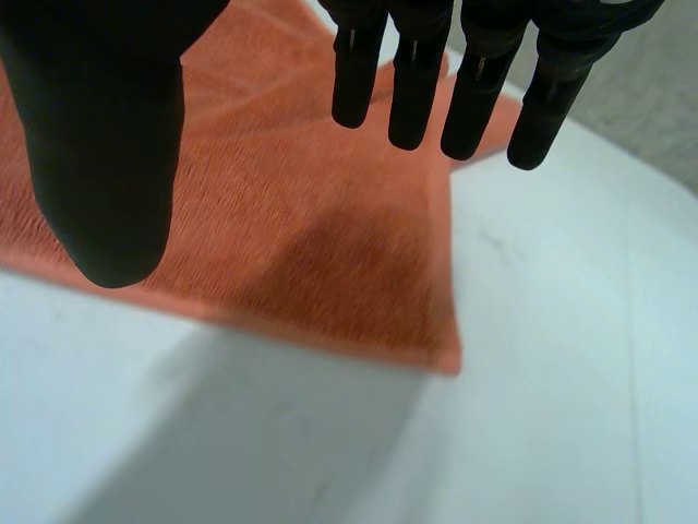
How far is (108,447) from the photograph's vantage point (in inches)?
5.64

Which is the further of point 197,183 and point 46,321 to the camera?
point 197,183

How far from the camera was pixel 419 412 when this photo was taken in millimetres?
193

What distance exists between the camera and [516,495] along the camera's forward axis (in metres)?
0.182

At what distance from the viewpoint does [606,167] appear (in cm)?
49.9

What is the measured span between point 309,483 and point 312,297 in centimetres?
8.5

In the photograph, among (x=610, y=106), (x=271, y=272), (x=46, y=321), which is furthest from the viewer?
(x=610, y=106)

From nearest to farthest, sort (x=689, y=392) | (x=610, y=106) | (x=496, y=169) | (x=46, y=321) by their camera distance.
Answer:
(x=46, y=321) → (x=689, y=392) → (x=496, y=169) → (x=610, y=106)

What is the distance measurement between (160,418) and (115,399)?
0.018 metres

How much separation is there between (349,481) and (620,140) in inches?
23.79

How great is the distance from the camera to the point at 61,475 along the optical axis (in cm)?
13.4

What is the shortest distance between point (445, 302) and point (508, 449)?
0.081 meters

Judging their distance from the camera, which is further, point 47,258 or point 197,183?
point 197,183

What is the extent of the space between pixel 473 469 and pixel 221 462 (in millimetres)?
105

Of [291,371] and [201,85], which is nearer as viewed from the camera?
[291,371]

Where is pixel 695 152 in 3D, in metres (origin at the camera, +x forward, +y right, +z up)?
(0.544, 0.447, 0.136)

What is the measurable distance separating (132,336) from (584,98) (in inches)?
24.20

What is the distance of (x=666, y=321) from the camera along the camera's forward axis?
1.025 feet

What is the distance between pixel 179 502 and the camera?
0.461ft

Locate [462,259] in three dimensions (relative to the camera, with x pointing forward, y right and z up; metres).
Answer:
(0.276, 0.076, 0.000)

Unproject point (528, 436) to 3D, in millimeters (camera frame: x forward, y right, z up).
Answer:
(204, 87, -85)

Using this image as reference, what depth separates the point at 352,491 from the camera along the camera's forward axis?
16.0cm

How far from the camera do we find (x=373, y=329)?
0.703 feet
